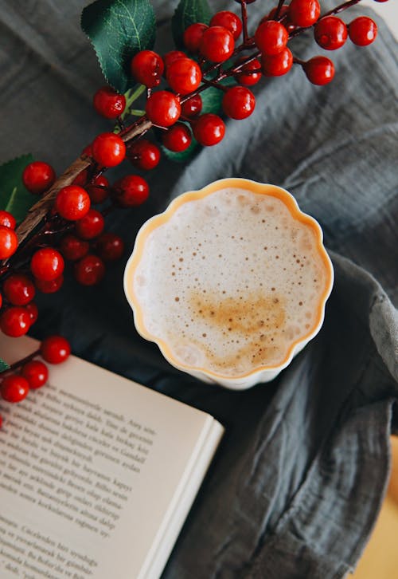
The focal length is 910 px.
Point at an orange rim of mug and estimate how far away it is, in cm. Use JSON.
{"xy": [202, 194], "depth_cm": 40.2}
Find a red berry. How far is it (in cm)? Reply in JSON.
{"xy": [147, 68], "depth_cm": 37.6}
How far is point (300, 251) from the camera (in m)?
0.396
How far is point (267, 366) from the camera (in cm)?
37.9
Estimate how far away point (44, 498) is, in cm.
41.3
